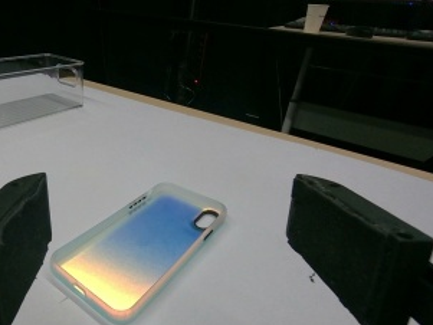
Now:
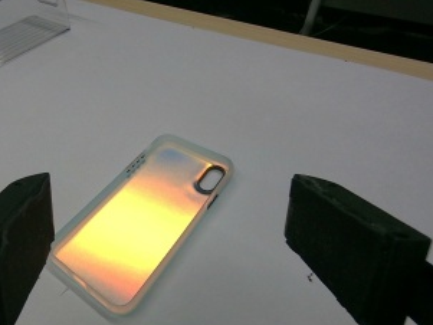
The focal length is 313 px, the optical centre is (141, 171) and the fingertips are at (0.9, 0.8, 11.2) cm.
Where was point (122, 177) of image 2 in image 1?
[125, 212]
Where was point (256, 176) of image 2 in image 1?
[246, 221]
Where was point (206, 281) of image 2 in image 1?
[204, 298]
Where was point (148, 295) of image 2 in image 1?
[150, 305]
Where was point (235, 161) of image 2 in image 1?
[228, 207]
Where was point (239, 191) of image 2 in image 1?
[231, 232]
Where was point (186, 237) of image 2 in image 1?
[185, 261]
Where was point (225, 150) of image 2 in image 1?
[218, 198]
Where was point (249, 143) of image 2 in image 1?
[239, 196]
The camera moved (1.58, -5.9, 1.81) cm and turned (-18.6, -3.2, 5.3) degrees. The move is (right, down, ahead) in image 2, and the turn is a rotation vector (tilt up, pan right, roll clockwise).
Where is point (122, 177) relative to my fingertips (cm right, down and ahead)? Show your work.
Same point in image 1: (125, 212)
Lens distortion: small
With the camera's turn undone = (125, 212) rotated by (18.6, 3.2, -5.3) degrees = (142, 110)
Parallax in y = 110 - 177 = -67 px
Pixels from centre = 110 - 171 = -61 px
Depth = (focal length * move down - pixels from centre * move ahead) / parallax = (313 * (-5.9) - (-61) * 1.81) / (-67) = (-1846.7 - (-110.41)) / (-67) = -1736.29 / (-67) = 25.9 cm
Right of the camera = (x - centre x) * depth / focal length = (122 - 141) * 25.9 / 313 = -1.6 cm
Down from the camera = (y - centre y) * depth / focal length = (177 - 171) * 25.9 / 313 = 0.5 cm
Offset = (right, down, depth) - fingertips = (-1.6, 0.5, 25.9) - (0.9, 0.8, 11.2) = (-2.5, -0.3, 14.7) cm
Would the fingertips close on that exact spot? no
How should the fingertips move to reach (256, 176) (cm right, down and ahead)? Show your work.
Same point in image 1: (246, 221)
Lens distortion: small
With the camera's turn undone = (246, 221) rotated by (18.6, 3.2, -5.3) degrees = (266, 107)
Parallax in y = 107 - 176 = -69 px
Pixels from centre = 107 - 171 = -64 px
Depth = (focal length * move down - pixels from centre * move ahead) / parallax = (313 * (-5.9) - (-64) * 1.81) / (-69) = (-1846.7 - (-115.84)) / (-69) = -1730.86 / (-69) = 25.1 cm
Right of the camera = (x - centre x) * depth / focal length = (256 - 141) * 25.1 / 313 = 9.2 cm
Down from the camera = (y - centre y) * depth / focal length = (176 - 171) * 25.1 / 313 = 0.4 cm
Offset = (right, down, depth) - fingertips = (9.2, 0.4, 25.1) - (0.9, 0.8, 11.2) = (8.3, -0.4, 13.9) cm
Would the fingertips close on that exact spot? no
